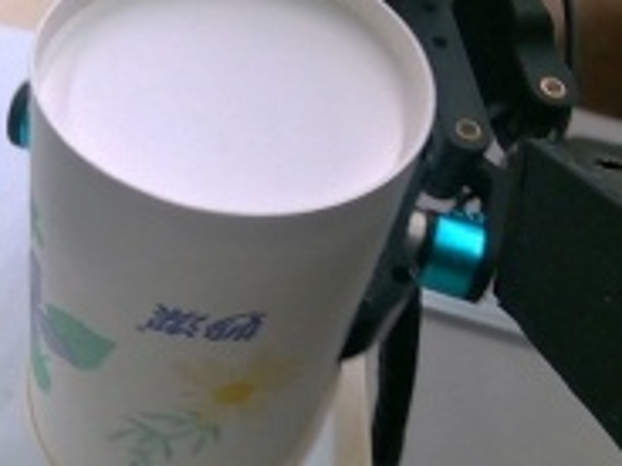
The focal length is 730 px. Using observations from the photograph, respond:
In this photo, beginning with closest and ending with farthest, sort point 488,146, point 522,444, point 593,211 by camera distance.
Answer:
point 593,211, point 488,146, point 522,444

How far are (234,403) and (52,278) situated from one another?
35 mm

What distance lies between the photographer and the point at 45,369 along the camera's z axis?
0.411ft

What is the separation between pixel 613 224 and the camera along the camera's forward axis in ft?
0.29

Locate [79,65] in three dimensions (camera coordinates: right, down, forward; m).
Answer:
(-0.032, -0.023, 0.096)

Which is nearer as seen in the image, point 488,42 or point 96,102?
point 96,102

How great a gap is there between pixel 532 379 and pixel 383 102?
1200 mm

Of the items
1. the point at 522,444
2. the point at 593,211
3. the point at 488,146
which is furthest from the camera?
the point at 522,444

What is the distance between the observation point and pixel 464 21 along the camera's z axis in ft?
0.59

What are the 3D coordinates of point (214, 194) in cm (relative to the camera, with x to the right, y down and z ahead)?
(-1.2, -0.5, 9.0)

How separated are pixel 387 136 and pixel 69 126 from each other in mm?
42

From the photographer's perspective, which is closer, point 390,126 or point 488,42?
point 390,126

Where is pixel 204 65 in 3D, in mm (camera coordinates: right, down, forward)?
(-15, -24, 102)

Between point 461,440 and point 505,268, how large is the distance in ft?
3.48

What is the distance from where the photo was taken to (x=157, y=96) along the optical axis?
97 millimetres

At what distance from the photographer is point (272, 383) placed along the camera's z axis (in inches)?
4.62

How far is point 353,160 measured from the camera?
0.10 m

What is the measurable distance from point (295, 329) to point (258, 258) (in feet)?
0.06

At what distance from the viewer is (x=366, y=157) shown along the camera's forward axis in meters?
0.10

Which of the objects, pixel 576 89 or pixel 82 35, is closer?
pixel 82 35

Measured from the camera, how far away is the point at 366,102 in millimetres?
104

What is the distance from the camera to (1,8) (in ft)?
1.56

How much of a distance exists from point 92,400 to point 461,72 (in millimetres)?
100
